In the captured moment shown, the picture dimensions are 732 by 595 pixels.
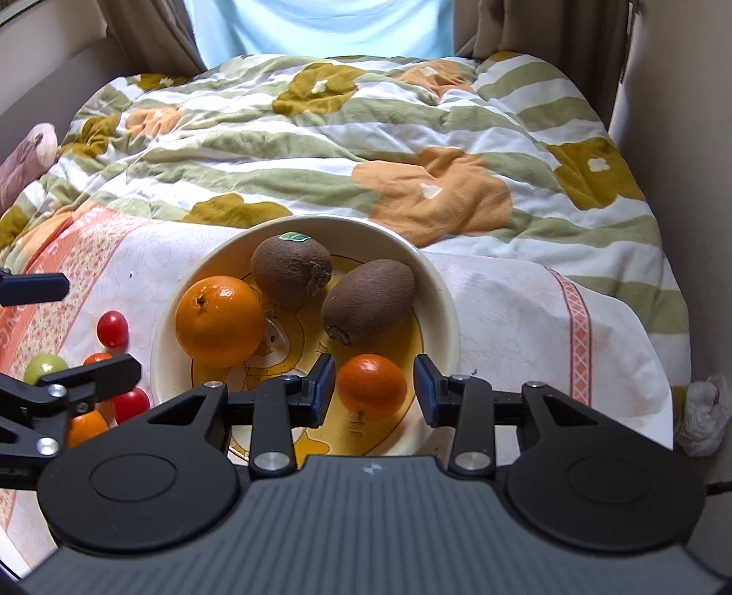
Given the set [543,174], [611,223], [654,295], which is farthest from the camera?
[543,174]

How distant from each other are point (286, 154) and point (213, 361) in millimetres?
591

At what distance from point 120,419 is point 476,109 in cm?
77.2

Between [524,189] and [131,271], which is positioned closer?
[131,271]

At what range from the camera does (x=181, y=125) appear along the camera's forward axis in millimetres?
831

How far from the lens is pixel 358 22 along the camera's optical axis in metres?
1.064

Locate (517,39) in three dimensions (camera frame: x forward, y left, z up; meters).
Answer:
(0.752, -0.435, 0.717)

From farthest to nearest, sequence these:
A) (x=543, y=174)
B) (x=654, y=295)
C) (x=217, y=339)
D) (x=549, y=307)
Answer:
(x=543, y=174) > (x=654, y=295) > (x=549, y=307) > (x=217, y=339)

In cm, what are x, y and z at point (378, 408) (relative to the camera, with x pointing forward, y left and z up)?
(16.5, -0.4, -6.4)

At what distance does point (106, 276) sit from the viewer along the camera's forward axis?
0.289 meters

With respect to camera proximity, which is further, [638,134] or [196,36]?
[196,36]

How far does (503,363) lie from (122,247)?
39.2 cm

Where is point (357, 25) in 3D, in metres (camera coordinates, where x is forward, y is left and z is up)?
(1.074, 0.050, 1.012)

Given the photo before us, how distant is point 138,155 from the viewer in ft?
2.606

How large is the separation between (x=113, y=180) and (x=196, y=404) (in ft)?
3.387

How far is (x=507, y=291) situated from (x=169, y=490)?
0.243 meters

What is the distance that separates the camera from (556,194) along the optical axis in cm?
53.7

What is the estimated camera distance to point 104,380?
0.102 metres

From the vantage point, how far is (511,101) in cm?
75.1

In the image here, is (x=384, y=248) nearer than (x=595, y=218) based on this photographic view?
Yes

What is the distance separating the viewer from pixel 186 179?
0.703 metres

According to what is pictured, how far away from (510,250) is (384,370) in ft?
1.295

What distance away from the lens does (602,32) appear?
0.690m
